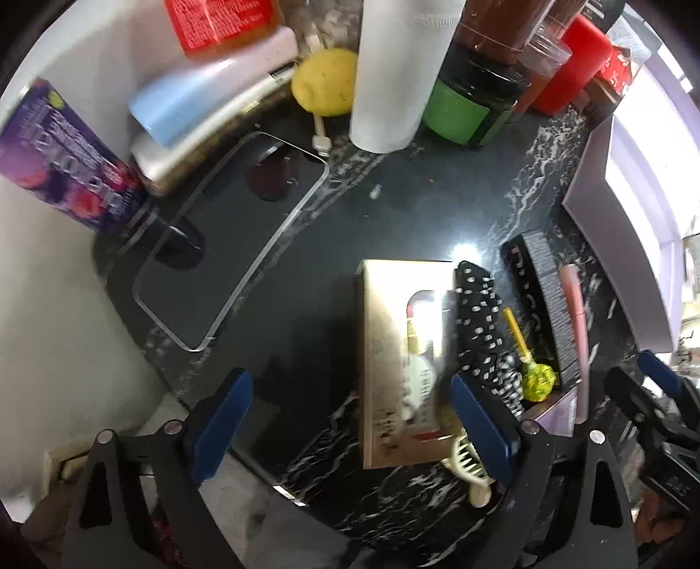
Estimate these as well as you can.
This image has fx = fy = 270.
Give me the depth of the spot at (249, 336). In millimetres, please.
approx. 145 mm
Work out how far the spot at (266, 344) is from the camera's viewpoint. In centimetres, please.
approx. 15 cm
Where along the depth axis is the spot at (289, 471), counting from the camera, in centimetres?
approx. 14 cm
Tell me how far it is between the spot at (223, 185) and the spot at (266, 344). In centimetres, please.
approx. 11 cm
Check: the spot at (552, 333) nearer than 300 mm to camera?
yep
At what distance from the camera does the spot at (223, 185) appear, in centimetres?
approx. 15 cm
